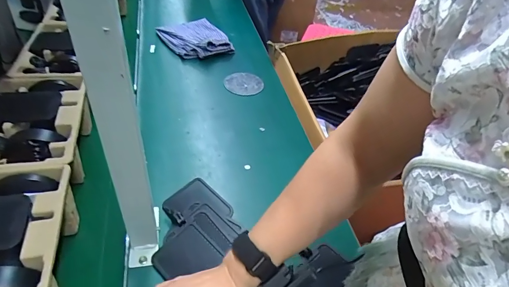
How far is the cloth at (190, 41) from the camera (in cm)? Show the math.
Endpoints: (155, 28), (234, 50)
Real size ≈ 23.2 cm
Size in the image = √((234 − 155)² + (50 − 28)²) = 82 px
Focal length ≈ 340 px
Distance from the camera = focal length × real size / size in the image = 340 × 23.2 / 82 = 96.2 cm
